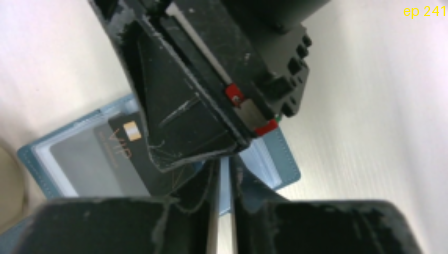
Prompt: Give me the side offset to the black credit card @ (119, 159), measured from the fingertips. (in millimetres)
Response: left 67 millimeters

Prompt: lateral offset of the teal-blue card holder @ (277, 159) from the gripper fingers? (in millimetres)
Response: right 35 millimeters

